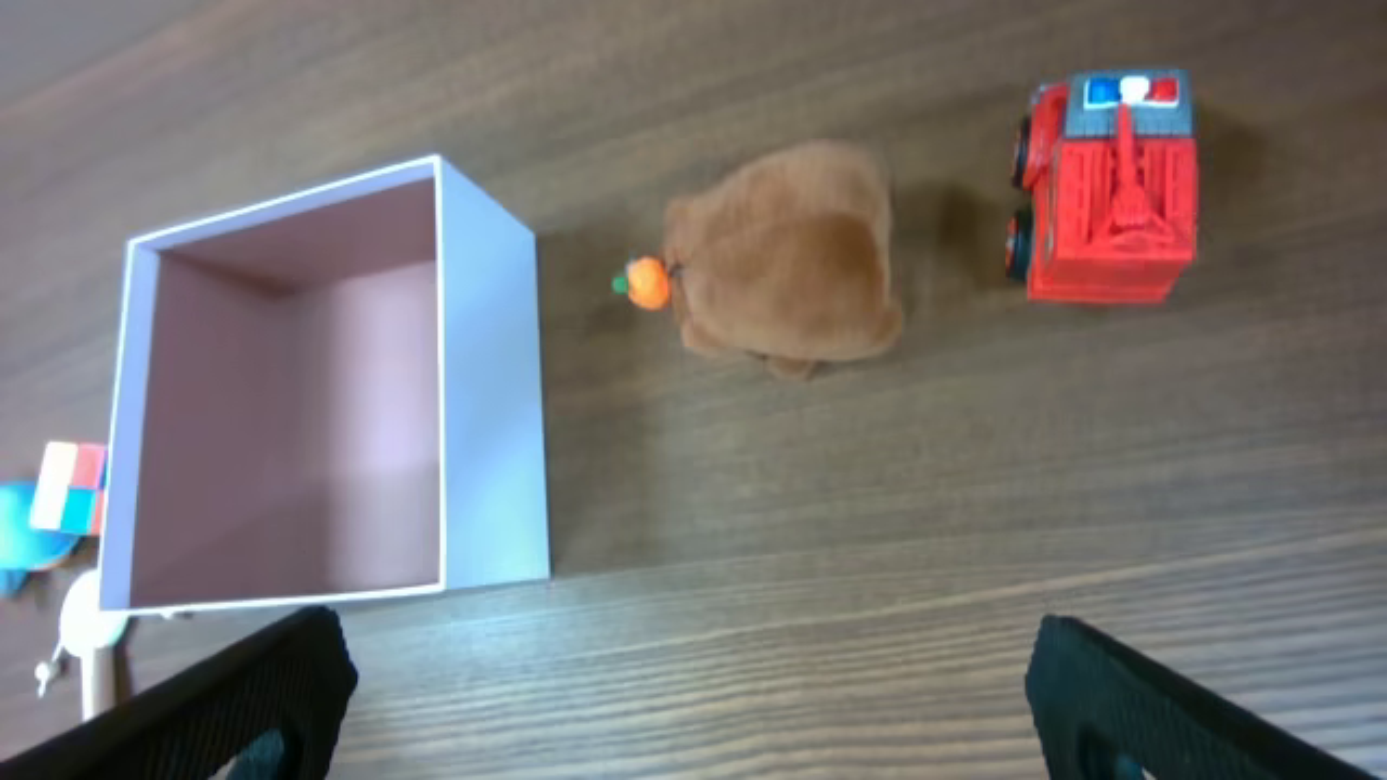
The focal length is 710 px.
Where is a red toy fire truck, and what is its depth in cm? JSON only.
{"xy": [1099, 239], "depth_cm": 25.2}
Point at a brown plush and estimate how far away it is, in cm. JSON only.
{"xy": [776, 239], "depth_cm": 26.5}
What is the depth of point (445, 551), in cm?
27.7
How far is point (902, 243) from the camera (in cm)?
34.1
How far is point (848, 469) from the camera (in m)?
0.327
